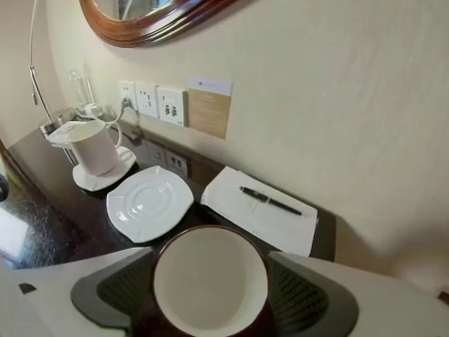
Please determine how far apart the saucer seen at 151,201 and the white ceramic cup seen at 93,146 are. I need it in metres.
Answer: around 0.152 m
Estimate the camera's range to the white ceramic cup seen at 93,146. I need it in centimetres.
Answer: around 23.9 cm
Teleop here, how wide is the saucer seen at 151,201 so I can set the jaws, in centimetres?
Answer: around 14.0 cm
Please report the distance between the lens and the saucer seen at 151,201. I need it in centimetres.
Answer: around 25.4 cm
